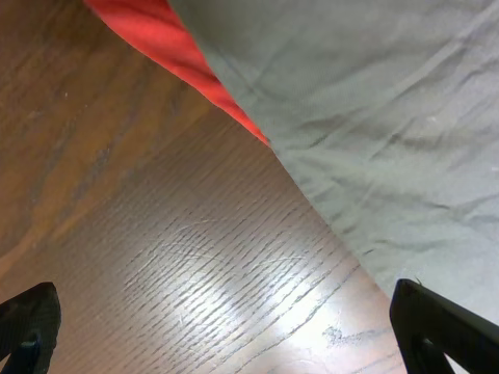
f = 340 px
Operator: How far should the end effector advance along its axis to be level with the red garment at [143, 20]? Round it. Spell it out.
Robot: thirteen centimetres
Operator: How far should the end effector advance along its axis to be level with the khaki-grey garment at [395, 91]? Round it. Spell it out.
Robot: thirteen centimetres
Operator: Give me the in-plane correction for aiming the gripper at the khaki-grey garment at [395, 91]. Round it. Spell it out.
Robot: ten centimetres right, four centimetres up
